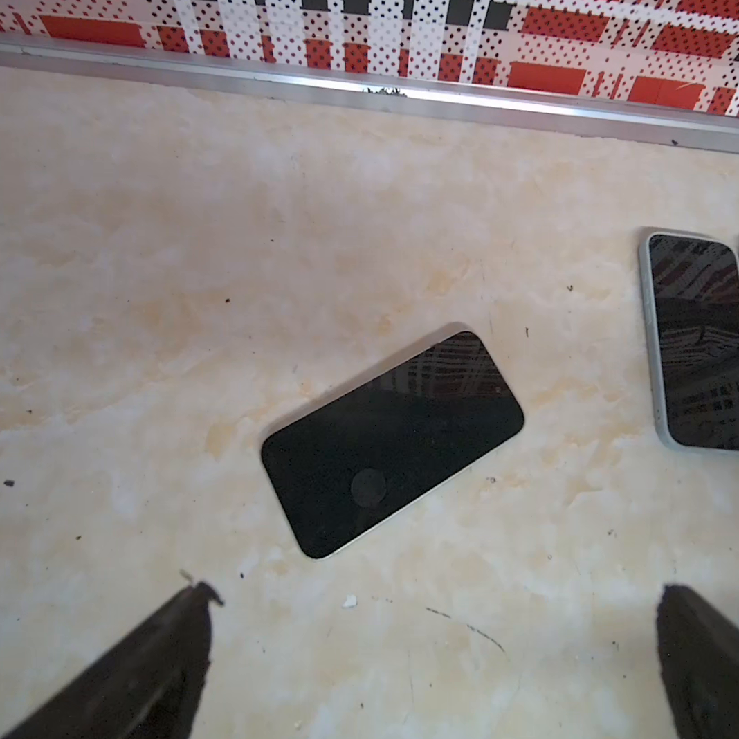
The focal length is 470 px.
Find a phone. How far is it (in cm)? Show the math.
Pixel: (704, 372)
Endpoints: (690, 234), (712, 449)
Apparent span = √((712 − 690)² + (449 − 234)²) = 216 px
Real span ≈ 14.8 cm
Depth = focal length × real span ÷ apparent span = 470 × 14.8 ÷ 216 = 32.2 cm
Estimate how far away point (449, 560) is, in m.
0.262
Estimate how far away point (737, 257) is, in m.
0.364
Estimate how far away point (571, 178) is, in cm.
36.4
